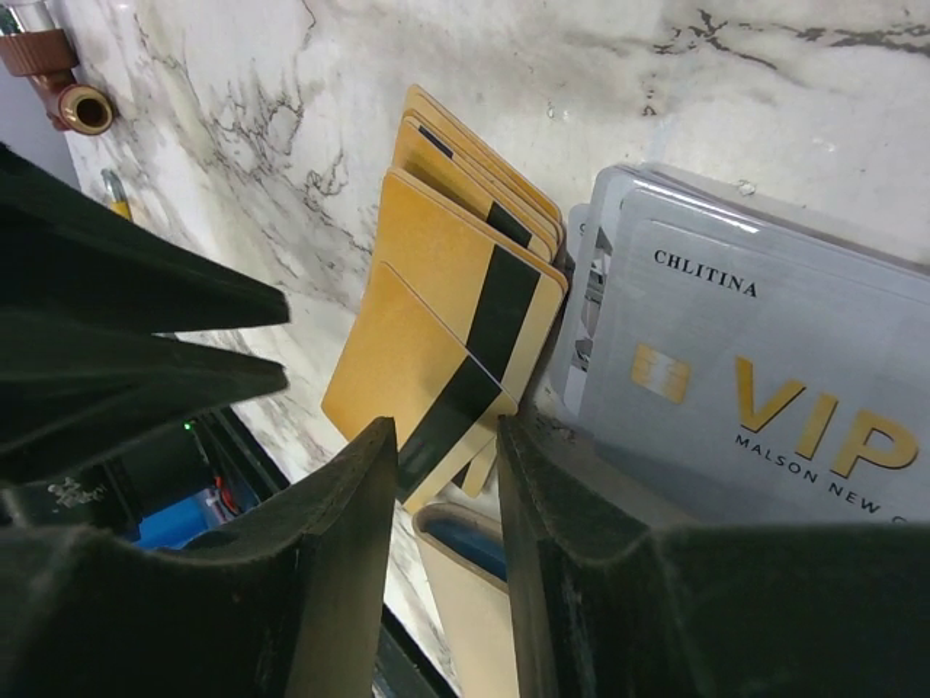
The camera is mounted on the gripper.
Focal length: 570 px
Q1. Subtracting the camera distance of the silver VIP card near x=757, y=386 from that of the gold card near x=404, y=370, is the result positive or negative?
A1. positive

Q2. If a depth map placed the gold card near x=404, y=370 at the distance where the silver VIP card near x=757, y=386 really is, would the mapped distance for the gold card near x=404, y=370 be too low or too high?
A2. too low

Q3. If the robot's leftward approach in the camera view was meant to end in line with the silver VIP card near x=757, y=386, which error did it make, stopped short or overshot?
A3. overshot

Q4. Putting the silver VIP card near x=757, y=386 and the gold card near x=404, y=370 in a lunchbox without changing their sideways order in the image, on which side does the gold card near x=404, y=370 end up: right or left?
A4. left

